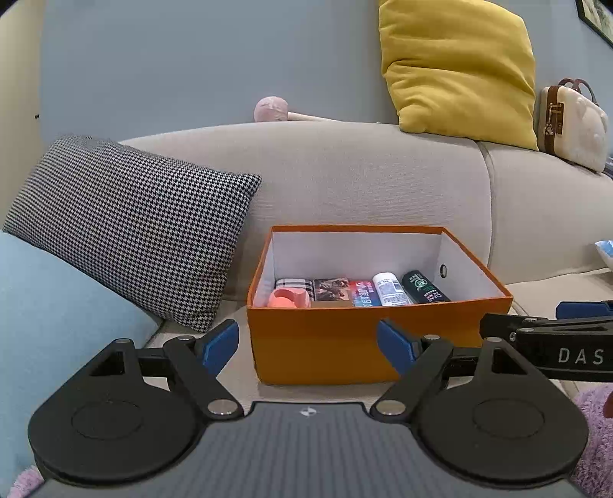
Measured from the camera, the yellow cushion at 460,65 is 45.4cm away.
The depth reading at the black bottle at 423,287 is 40.9cm.
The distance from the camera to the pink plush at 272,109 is 63.0cm.
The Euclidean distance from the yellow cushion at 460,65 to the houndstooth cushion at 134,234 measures 71.9cm.
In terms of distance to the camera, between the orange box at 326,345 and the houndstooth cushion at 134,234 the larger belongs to the houndstooth cushion.
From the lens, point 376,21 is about 52.8cm away.
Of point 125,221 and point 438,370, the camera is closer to point 438,370.
